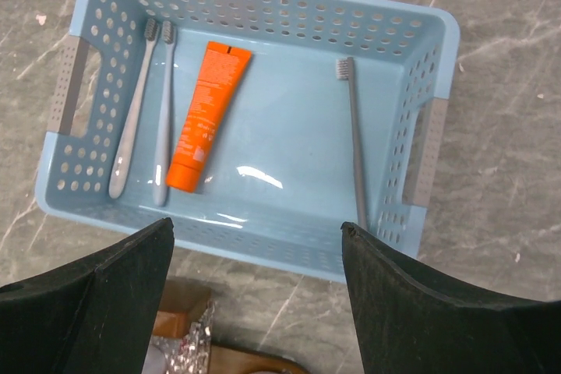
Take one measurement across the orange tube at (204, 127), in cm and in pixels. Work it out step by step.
Physical size ≈ 14.9 cm
Edges: (185, 191), (230, 47)
Size in pixels = √((230 - 185)² + (191 - 47)²) = 151 px
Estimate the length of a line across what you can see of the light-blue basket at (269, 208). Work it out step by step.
Physical size ≈ 29.8 cm
Edges: (58, 79), (437, 155)
Size in pixels = √((437 - 58)² + (155 - 79)²) = 387 px
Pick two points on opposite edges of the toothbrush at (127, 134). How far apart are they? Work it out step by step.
Physical size ≈ 18.2 cm
Edges: (113, 198), (155, 21)
Size in pixels = √((155 - 113)² + (198 - 21)²) = 182 px
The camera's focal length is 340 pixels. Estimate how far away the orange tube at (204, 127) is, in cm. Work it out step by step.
Distance = focal length × physical size / size in pixels = 340 × 14.9 / 151 = 33.5 cm
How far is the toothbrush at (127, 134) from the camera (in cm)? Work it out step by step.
Distance = focal length × physical size / size in pixels = 340 × 18.2 / 182 = 34.0 cm
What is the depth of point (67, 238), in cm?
35.1
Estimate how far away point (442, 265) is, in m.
0.318
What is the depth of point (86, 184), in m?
0.311
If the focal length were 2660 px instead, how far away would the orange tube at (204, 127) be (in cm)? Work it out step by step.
Distance = focal length × physical size / size in pixels = 2660 × 14.9 / 151 = 262.5 cm
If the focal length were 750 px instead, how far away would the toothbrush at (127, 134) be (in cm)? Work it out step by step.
Distance = focal length × physical size / size in pixels = 750 × 18.2 / 182 = 75.0 cm
